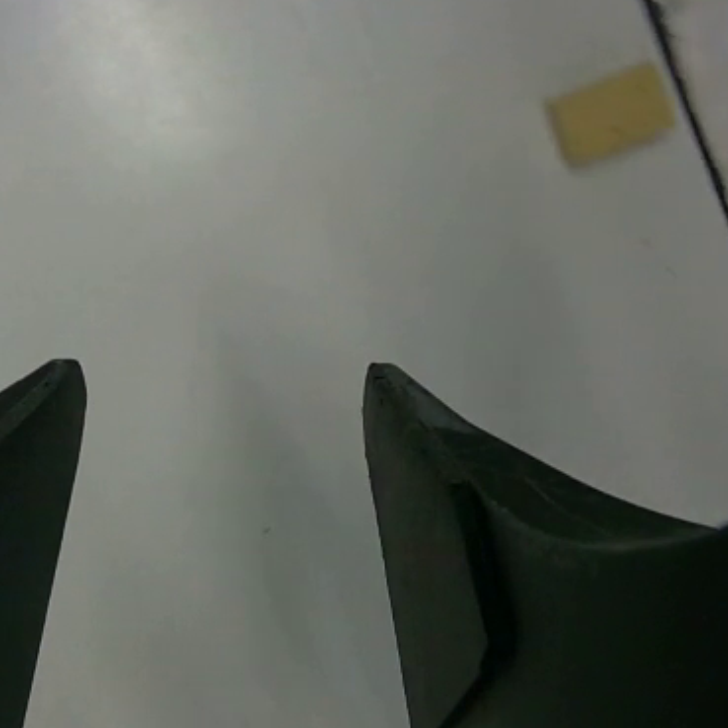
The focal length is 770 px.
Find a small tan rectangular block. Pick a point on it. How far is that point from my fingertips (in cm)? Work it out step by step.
Where the fingertips would meet: at (219, 381), depth ≈ 14.9 cm
Small tan rectangular block: at (624, 109), depth ≈ 24.8 cm
Ahead = object depth - fingertip depth = 24.8 - 14.9 = 9.9 cm
Right of the fingertips ≈ 12.7 cm
Down from the fingertips ≈ -7.7 cm
Distance = √(ahead² + right² + down²) = √(9.9² + 12.7² + (-7.7)²) = 17.8 cm
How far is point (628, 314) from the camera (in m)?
0.260
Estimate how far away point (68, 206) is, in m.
0.260
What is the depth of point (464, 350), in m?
0.263
